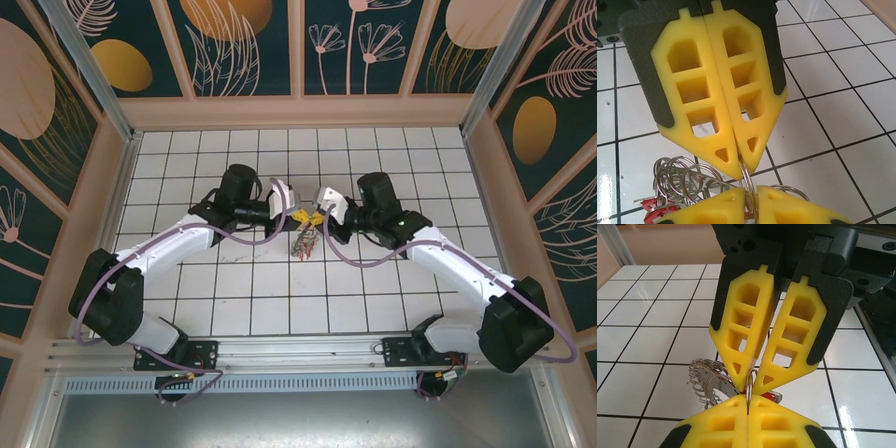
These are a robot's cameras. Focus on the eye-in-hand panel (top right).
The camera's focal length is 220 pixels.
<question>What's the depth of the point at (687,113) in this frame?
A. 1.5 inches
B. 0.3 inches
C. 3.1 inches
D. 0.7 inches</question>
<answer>C. 3.1 inches</answer>
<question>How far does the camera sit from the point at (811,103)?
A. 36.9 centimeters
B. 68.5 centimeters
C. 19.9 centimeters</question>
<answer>A. 36.9 centimeters</answer>
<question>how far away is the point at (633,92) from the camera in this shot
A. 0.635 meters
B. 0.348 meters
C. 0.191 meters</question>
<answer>B. 0.348 meters</answer>
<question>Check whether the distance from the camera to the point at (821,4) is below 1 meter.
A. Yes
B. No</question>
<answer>A. Yes</answer>
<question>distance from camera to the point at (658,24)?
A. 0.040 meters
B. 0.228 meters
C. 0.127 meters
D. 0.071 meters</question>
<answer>D. 0.071 meters</answer>
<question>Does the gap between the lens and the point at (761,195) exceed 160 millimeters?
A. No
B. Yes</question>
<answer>A. No</answer>
